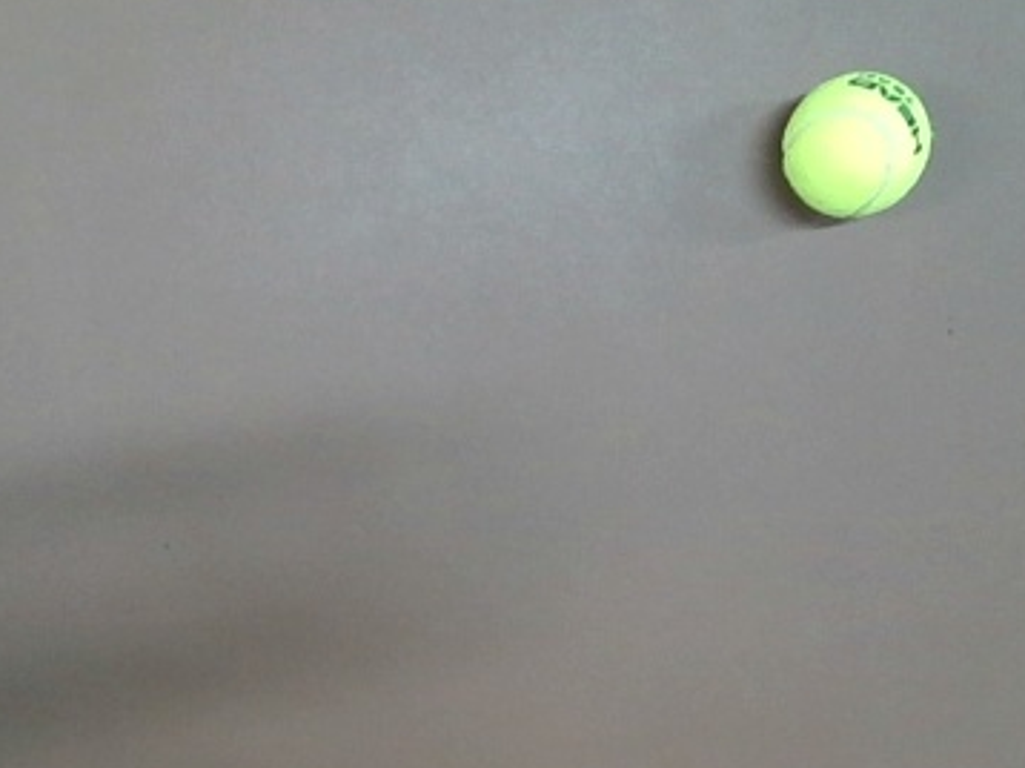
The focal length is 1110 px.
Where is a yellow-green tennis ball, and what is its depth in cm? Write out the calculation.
Pixel: (860, 133)
Edge pixels: (783, 144), (931, 144)
Span in the image = 931 − 783 = 148 px
Actual span ≈ 6.7 cm
Distance = focal length × actual span ÷ span in the image = 1110 × 6.7 ÷ 148 = 50.2 cm
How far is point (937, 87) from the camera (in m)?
0.555
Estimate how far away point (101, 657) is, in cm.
60.8
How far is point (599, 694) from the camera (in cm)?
62.1
